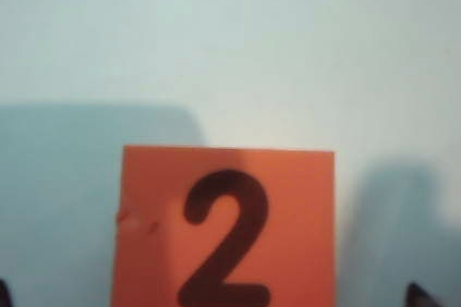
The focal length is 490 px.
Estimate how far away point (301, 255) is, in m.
0.11
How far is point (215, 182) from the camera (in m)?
0.12
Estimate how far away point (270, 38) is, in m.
0.17
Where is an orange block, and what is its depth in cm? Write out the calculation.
Position in the image: (223, 270)
Opposite edges: (115, 254), (332, 259)
Apparent size = sqrt((332 - 115)**2 + (259 - 254)**2) = 217 px
Physical size ~ 4.9 cm
Distance from the camera = focal length * physical size / apparent size = 490 * 4.9 / 217 = 11.1 cm
